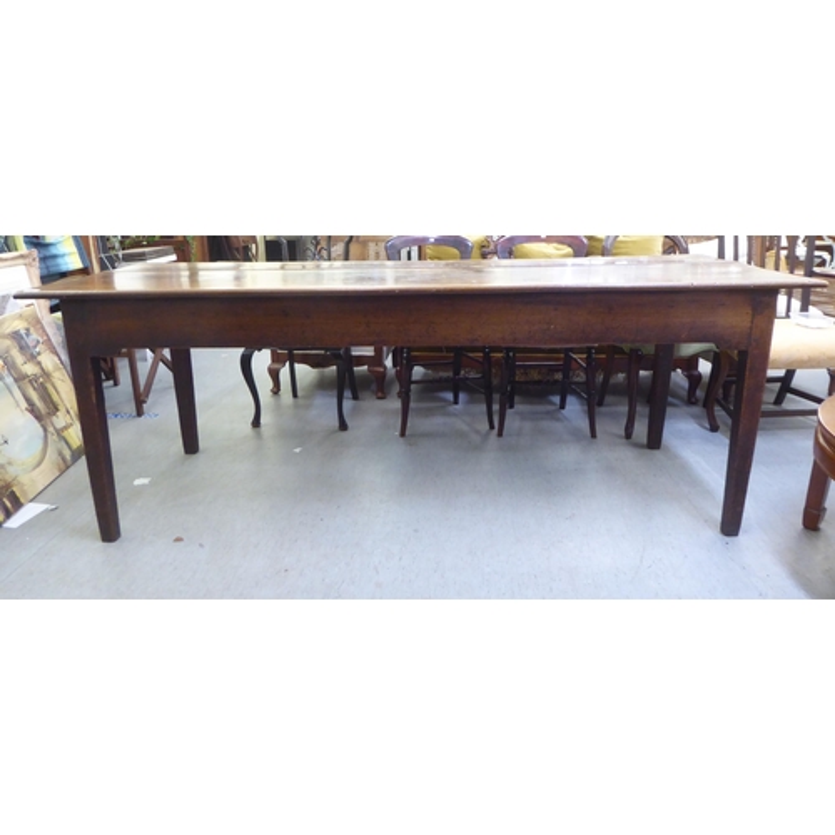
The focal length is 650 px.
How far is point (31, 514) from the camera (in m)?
2.24
